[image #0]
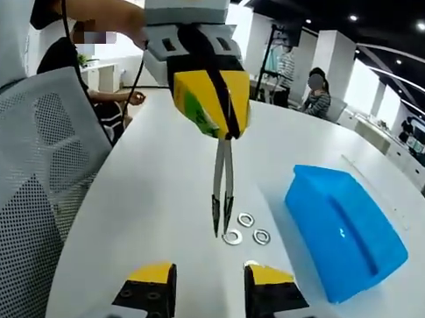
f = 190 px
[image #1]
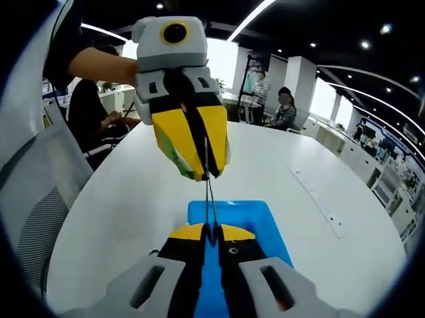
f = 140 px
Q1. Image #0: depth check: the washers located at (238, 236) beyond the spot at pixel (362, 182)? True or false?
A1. False

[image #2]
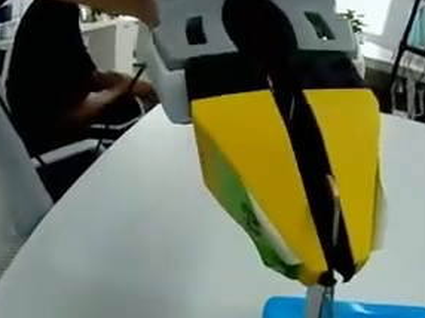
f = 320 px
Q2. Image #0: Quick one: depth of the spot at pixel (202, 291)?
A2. 12 cm, roughly.

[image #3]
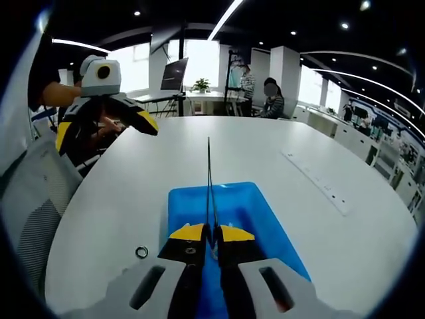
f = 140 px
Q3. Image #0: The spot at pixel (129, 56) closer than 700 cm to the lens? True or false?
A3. True

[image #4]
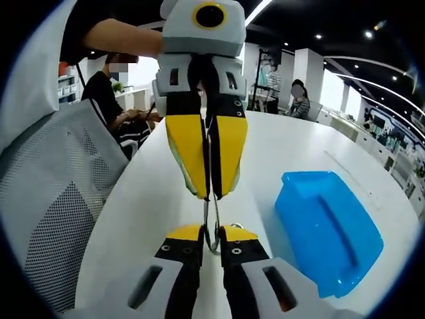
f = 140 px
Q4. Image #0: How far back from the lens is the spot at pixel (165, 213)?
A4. I'd estimate 18 cm.

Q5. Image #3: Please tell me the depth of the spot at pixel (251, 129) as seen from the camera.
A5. The spot at pixel (251, 129) sits about 61 cm away.

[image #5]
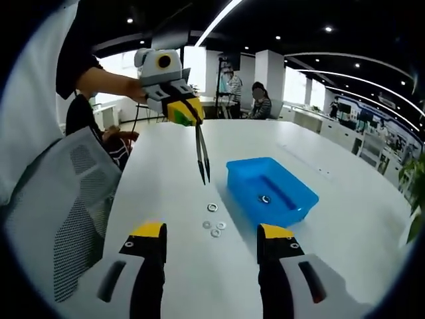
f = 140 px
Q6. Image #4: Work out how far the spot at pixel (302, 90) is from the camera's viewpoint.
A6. Approximately 164 cm.

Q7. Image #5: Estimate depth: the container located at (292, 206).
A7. Close to 24 cm.

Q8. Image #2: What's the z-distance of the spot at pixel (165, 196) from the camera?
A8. Roughly 35 cm.

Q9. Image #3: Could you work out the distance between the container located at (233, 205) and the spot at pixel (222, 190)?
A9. The distance is about 4 cm.

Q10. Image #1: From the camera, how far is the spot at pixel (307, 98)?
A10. I'd estimate 329 cm.

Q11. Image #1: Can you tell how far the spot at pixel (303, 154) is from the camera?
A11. Maybe 56 cm.

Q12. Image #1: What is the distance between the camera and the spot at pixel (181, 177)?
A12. 31 cm.

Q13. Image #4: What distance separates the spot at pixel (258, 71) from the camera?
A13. Close to 158 cm.

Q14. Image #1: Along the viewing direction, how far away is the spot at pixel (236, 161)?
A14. Somewhere near 41 cm.

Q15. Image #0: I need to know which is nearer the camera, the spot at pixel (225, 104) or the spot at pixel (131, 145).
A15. Looks like the spot at pixel (225, 104).

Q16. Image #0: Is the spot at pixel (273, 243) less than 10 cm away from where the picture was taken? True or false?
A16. False

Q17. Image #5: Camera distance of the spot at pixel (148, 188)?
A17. Roughly 28 cm.

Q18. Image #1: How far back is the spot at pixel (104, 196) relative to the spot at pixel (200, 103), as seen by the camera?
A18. Roughly 12 cm farther from the camera.

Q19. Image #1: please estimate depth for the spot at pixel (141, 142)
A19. About 42 cm from the camera.

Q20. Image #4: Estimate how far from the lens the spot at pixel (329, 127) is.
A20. 77 cm or so.

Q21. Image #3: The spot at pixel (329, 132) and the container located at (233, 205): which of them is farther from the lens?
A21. The spot at pixel (329, 132).

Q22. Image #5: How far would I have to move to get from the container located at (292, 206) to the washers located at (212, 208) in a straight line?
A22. Roughly 16 cm in a straight line.

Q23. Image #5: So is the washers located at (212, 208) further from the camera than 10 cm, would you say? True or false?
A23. True

